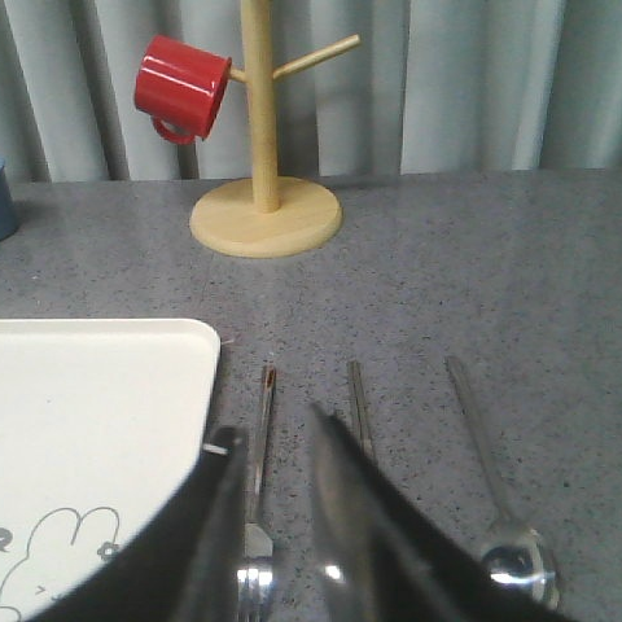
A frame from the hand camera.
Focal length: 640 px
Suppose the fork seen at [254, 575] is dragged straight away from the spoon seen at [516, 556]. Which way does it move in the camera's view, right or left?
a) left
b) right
a
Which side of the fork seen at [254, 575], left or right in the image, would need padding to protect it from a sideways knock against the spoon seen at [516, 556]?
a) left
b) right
b
